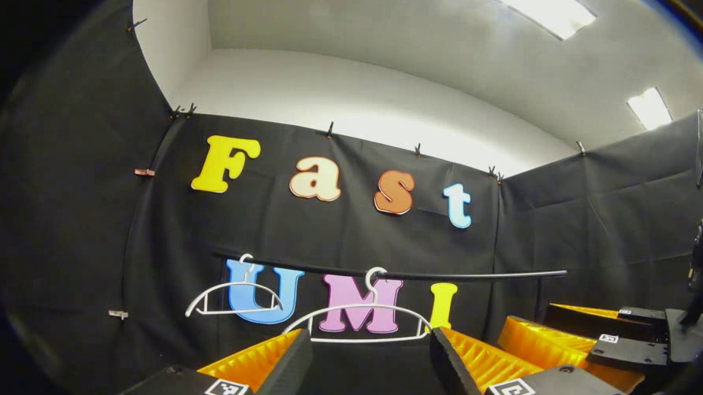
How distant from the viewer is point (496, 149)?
1864 mm

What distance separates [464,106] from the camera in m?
2.018

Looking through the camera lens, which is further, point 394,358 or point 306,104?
point 306,104

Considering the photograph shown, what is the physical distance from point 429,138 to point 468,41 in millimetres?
1110

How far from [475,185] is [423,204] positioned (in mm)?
380

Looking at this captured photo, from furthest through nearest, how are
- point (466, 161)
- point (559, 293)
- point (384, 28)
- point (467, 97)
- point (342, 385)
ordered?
1. point (467, 97)
2. point (384, 28)
3. point (466, 161)
4. point (342, 385)
5. point (559, 293)

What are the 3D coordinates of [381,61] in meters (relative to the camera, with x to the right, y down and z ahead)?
(0.255, -1.511, 2.116)

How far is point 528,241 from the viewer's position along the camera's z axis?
93.5 centimetres

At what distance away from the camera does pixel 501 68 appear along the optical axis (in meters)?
1.709

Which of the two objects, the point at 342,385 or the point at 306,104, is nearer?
the point at 342,385

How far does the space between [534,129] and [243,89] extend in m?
2.904

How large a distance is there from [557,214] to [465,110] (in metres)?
1.546

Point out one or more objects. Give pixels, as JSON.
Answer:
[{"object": "dark rail", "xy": [465, 276]}]

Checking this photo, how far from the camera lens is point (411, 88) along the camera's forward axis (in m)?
2.071

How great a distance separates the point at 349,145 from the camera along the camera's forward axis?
1245 millimetres

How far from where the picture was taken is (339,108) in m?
1.865

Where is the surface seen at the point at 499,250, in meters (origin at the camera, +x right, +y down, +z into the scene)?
(0.767, 0.306, 1.121)

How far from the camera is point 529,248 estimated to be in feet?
2.989
